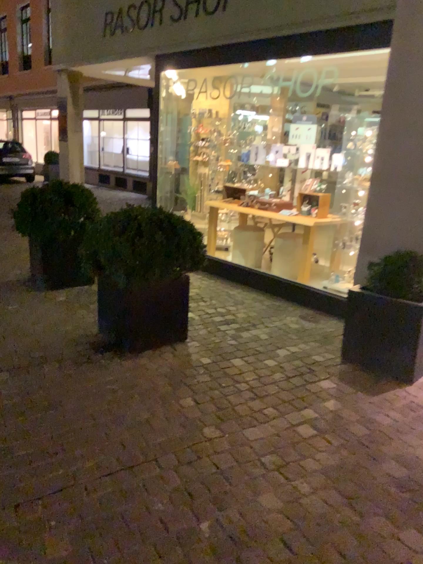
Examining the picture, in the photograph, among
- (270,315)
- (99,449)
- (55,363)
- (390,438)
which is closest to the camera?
(99,449)

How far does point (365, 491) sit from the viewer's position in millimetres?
1978

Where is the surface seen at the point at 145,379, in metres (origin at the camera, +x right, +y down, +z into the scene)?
(-0.41, 0.64, 2.90)

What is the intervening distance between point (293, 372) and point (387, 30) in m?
2.61

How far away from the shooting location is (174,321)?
3.41 m

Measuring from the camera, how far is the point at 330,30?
3779 millimetres

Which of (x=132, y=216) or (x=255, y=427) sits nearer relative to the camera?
(x=255, y=427)

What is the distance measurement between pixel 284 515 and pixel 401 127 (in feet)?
9.21

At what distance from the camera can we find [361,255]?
3754mm

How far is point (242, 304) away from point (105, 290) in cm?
164

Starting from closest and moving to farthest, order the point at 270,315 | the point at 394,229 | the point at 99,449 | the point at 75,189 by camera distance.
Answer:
the point at 99,449 → the point at 394,229 → the point at 270,315 → the point at 75,189

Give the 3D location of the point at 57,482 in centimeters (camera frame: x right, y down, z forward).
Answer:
(-65, 87, 197)

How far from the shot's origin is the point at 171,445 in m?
2.25

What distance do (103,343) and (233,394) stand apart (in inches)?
40.8

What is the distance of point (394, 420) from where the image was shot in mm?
2520

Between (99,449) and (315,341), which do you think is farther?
(315,341)

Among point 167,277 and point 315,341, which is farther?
point 315,341

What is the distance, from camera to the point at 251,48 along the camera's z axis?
4.36 metres

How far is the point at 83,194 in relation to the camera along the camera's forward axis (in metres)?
4.51

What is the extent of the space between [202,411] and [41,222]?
104 inches

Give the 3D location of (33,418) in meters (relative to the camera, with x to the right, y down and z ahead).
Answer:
(-0.93, 0.74, 2.42)

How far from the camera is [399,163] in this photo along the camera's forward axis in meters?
3.47

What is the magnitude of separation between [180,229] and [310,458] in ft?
5.48
